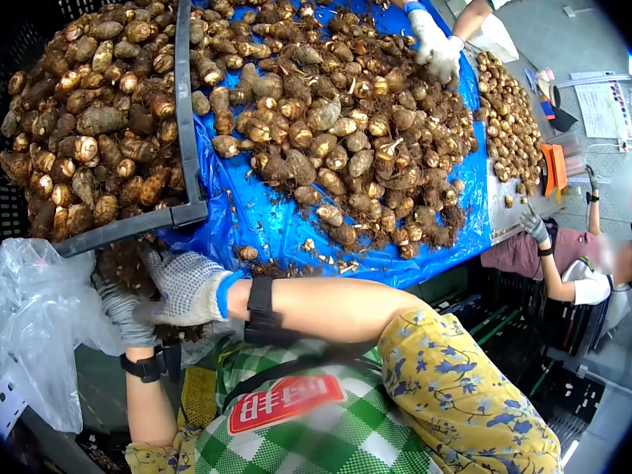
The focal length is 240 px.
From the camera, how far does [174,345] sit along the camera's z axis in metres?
0.283

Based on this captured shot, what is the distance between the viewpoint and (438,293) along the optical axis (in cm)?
165.6

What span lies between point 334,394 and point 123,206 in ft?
1.299

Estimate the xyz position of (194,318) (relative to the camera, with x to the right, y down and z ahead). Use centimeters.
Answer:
(-13.6, 9.1, 23.6)

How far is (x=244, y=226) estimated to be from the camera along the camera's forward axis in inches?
16.21

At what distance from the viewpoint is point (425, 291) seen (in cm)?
162.8

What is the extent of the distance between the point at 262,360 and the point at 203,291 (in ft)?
0.506

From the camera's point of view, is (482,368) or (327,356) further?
(327,356)

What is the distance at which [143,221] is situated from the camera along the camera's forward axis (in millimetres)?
170

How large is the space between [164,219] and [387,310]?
238 millimetres

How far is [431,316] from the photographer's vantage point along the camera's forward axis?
0.211 meters

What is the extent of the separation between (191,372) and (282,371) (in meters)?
1.143

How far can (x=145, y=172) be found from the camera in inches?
12.26

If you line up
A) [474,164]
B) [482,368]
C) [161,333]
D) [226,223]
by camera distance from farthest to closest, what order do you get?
1. [474,164]
2. [226,223]
3. [161,333]
4. [482,368]

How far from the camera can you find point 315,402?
0.596 feet

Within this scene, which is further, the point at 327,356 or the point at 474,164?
the point at 474,164

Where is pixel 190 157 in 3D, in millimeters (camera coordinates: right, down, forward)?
(-110, -71, 184)

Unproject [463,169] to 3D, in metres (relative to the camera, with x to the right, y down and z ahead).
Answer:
(0.422, -0.193, 0.579)

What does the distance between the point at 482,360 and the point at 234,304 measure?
250 millimetres

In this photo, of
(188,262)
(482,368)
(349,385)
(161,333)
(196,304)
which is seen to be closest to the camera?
(482,368)

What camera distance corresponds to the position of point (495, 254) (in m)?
0.958

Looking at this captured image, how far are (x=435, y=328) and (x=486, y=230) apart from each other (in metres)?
0.604

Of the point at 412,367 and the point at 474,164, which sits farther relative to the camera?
the point at 474,164
